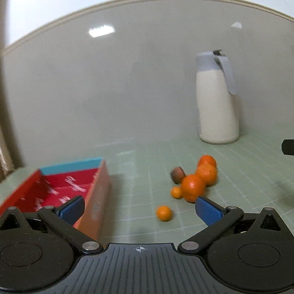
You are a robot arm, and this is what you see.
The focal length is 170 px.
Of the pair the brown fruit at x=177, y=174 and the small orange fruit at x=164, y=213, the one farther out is the brown fruit.
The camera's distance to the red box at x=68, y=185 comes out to 35.7 cm.
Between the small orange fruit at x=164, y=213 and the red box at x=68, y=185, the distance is 24.0 cm.
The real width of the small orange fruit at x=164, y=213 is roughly 2.3 cm.
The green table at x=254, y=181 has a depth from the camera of 25.5 cm.
